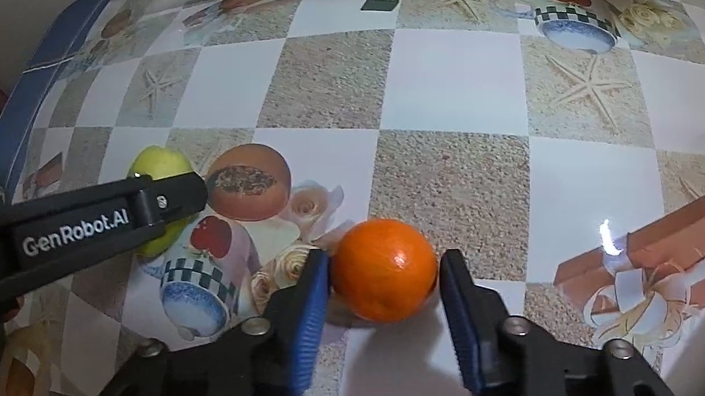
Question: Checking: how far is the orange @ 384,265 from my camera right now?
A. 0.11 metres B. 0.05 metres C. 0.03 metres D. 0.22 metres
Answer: A

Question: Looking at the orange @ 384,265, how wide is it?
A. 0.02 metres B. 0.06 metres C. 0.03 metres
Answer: C

